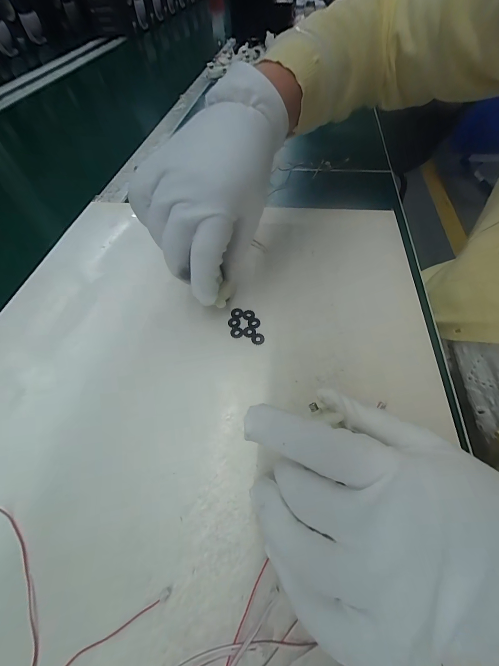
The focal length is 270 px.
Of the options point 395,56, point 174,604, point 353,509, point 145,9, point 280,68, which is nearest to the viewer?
point 353,509

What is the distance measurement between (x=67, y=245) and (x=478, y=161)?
2157mm

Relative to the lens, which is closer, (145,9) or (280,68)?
(280,68)

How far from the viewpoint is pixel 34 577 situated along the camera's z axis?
5.87 inches

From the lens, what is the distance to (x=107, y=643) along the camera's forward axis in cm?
13.3

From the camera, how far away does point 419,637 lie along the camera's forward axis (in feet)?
0.338

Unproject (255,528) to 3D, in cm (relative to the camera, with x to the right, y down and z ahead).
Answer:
(0.4, 11.1, 15.6)

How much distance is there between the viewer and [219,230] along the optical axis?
188mm

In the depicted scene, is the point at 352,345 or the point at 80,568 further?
the point at 352,345

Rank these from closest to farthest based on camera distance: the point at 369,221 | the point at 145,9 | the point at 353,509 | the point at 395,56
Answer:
the point at 353,509 → the point at 395,56 → the point at 369,221 → the point at 145,9

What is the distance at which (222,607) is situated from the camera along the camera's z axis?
0.139 m

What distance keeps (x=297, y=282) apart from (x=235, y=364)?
0.354 ft

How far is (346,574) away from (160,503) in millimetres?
108

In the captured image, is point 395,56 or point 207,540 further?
point 395,56

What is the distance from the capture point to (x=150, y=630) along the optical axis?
0.135 meters

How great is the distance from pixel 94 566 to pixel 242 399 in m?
0.123

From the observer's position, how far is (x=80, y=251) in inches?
11.78

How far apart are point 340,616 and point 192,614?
7.5 centimetres

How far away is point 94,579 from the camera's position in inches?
5.82

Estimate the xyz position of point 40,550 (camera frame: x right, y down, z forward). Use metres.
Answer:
(-0.118, 0.123, 0.155)

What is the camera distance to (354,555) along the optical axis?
0.115 metres

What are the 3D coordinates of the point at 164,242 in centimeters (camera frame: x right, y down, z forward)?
(-6.4, -6.9, 20.7)
